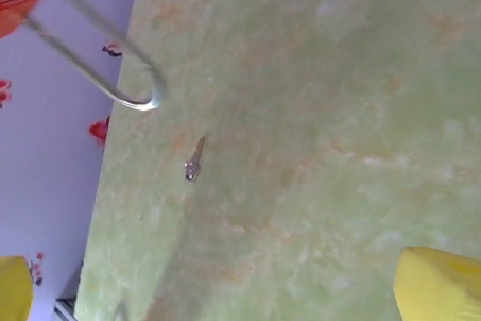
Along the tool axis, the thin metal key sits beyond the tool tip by 342 mm.
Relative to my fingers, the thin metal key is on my left.
